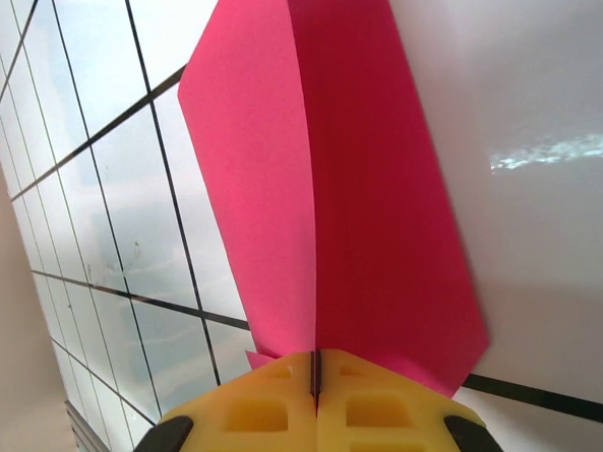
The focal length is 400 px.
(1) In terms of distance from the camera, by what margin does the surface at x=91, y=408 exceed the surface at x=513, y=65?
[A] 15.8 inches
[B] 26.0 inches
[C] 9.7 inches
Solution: [A]
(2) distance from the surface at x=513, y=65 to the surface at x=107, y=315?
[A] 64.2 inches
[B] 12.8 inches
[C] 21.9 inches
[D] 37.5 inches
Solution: [B]
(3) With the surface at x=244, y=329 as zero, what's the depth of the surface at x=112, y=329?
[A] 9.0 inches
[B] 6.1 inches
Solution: [B]
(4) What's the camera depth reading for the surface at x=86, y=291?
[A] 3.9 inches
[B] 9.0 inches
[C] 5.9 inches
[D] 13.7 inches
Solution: [D]
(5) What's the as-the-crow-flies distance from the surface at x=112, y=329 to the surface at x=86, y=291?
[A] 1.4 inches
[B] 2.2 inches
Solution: [B]
